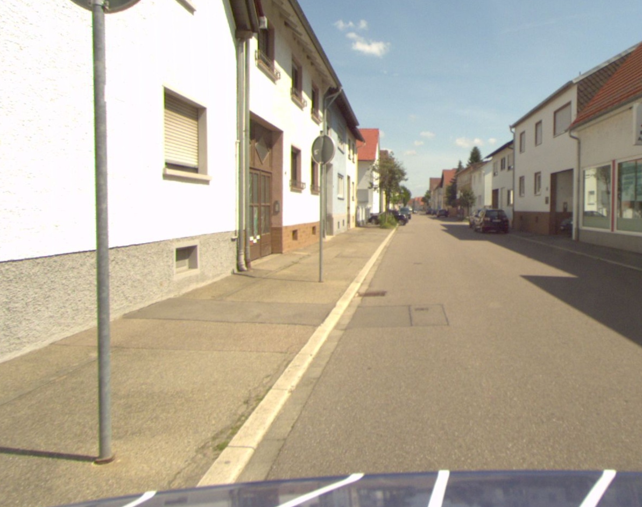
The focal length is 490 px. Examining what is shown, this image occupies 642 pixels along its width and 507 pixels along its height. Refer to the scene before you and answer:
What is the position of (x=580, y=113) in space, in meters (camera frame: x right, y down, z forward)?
(11.77, -6.38, 19.89)

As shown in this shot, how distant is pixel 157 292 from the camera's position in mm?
8092

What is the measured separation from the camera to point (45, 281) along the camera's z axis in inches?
231

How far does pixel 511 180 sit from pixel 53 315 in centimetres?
3494

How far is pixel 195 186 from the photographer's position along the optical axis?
9.03m

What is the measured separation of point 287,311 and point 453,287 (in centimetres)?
371

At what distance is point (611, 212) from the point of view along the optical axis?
16520 millimetres

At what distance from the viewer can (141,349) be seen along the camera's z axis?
625cm

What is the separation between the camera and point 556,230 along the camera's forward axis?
2438cm

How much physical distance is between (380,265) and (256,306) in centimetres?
651

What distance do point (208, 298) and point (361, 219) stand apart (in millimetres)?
31193

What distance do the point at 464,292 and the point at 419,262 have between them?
543 centimetres

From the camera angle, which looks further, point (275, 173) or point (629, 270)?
point (275, 173)

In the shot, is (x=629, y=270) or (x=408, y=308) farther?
(x=629, y=270)

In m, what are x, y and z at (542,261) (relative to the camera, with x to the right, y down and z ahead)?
(7.02, 0.28, 14.31)

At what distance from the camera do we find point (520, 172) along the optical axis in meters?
31.4

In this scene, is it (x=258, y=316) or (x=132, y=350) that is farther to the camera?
(x=258, y=316)

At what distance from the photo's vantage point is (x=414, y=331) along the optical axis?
662cm

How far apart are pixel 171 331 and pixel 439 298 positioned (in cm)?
444

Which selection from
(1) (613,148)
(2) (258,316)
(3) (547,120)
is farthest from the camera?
(3) (547,120)

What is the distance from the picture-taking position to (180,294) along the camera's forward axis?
28.3 ft

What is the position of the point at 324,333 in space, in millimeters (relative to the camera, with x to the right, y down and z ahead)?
(133, 1063, 6812)

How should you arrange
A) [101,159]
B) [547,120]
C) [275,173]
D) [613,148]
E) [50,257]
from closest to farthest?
[50,257], [101,159], [275,173], [613,148], [547,120]
